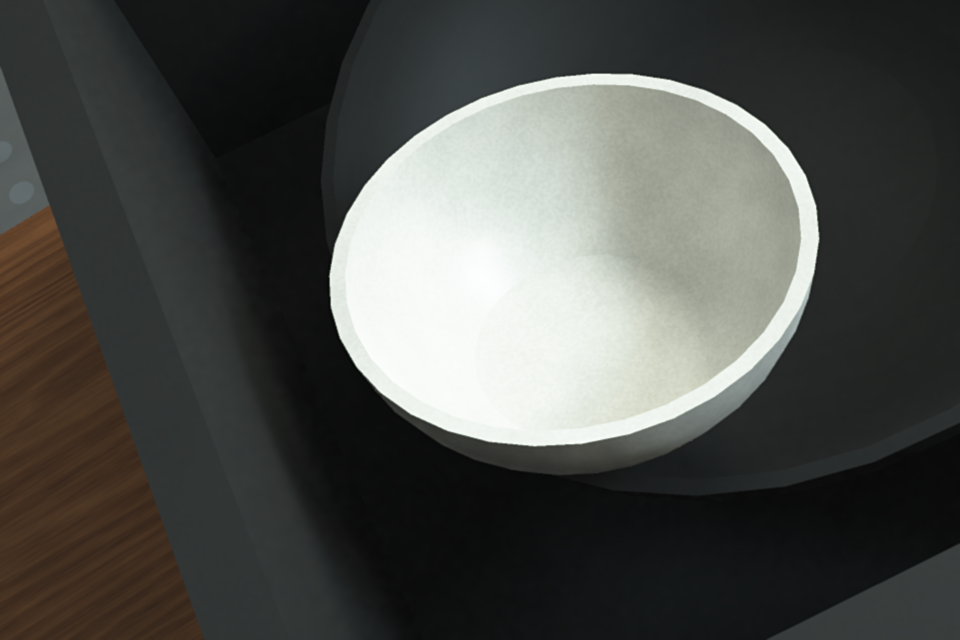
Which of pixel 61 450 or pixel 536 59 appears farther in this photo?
pixel 61 450

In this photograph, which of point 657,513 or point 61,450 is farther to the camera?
point 61,450

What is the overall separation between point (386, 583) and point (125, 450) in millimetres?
101

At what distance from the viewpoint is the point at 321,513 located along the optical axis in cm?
31.0

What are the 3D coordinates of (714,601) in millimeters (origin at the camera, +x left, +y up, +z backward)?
(-57, -68, -374)

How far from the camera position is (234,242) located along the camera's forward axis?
39.6cm

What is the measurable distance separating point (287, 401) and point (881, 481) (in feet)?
0.484

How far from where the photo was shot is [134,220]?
256 mm

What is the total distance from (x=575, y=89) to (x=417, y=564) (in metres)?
0.141

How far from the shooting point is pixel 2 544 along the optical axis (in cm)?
42.0

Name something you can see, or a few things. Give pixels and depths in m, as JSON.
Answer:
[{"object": "bowl", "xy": [576, 271], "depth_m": 0.317}]

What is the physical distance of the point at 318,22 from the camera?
0.429 m

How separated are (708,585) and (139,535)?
5.98 inches

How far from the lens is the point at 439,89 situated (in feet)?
1.203

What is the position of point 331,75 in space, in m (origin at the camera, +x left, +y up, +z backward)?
(0.043, 0.071, -0.450)

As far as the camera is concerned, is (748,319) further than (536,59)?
No

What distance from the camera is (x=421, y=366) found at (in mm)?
298

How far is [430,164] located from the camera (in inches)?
12.17
